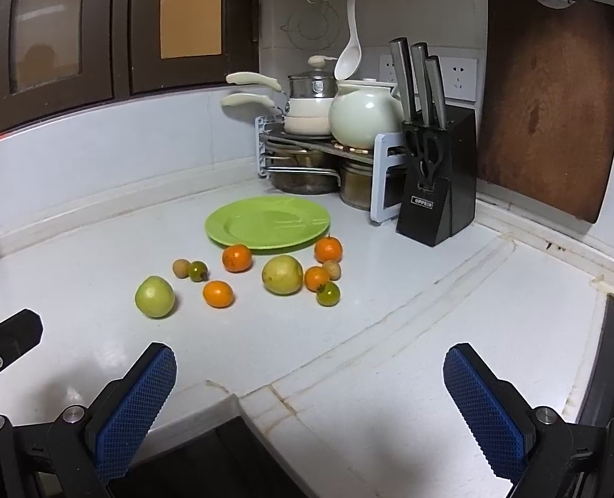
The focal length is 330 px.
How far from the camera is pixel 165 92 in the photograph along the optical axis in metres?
0.681

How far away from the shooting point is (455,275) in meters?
0.444

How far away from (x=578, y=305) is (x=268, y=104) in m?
0.740

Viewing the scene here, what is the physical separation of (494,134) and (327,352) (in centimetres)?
48.9

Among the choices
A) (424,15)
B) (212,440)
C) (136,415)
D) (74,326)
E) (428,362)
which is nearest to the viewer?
(136,415)

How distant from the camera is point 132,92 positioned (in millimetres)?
629

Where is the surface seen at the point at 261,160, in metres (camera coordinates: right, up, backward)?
(-0.117, 0.231, -0.819)

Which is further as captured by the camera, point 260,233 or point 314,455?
point 260,233

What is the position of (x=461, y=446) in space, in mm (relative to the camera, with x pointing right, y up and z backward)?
(130, -167, -216)

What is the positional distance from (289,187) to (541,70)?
59.1 cm

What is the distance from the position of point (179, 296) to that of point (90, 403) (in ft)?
0.626

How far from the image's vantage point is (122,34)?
543 millimetres

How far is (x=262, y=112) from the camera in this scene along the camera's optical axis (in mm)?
798

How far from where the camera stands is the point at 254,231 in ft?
1.850

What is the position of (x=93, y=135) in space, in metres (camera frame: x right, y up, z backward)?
(-0.462, 0.245, -0.563)

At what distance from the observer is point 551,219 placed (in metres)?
0.486

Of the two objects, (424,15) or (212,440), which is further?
(424,15)

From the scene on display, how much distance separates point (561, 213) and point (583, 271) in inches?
4.61

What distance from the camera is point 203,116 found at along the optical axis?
27.91 inches

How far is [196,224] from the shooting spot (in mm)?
601

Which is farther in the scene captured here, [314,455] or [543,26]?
[543,26]

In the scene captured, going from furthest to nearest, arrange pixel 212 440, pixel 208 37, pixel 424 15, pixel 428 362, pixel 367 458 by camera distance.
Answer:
pixel 208 37, pixel 424 15, pixel 428 362, pixel 212 440, pixel 367 458

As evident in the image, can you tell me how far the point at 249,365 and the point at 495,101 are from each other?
58.1cm
